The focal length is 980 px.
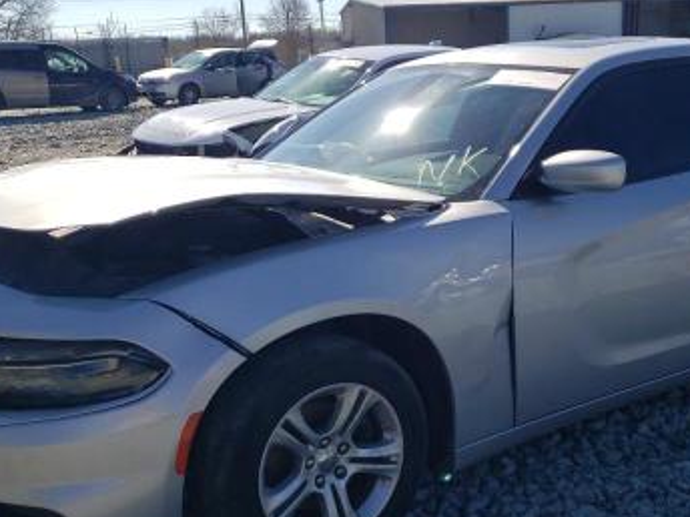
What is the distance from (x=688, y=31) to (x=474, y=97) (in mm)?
37379

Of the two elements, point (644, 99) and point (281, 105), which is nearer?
point (644, 99)

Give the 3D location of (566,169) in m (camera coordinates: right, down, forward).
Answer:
(0.74, -0.30, 3.25)

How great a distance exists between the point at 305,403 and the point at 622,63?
193 centimetres

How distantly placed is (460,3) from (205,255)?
113 feet

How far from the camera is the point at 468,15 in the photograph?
3813 cm

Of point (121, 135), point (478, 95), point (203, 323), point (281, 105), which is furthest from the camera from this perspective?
point (121, 135)

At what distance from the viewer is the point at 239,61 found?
95.8 feet

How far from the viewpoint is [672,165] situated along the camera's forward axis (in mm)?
3774

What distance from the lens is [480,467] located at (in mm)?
3748

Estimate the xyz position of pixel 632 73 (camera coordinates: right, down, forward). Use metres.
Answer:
(1.13, -0.73, 3.84)

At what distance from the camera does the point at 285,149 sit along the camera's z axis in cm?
437

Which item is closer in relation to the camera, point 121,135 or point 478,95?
point 478,95

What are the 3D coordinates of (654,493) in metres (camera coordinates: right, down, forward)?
(1.12, 0.85, 3.45)

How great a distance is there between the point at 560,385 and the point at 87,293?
5.33 ft

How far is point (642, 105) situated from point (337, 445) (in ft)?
6.11

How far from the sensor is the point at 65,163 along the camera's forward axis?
12.8ft

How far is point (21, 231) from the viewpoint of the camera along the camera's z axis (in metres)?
2.99

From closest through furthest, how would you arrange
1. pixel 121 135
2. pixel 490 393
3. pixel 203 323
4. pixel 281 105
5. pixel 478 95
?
pixel 203 323
pixel 490 393
pixel 478 95
pixel 281 105
pixel 121 135

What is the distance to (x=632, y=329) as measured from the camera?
357 centimetres

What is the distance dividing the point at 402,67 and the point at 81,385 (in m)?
2.50

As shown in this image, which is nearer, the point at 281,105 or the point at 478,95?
the point at 478,95

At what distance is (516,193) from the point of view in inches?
134
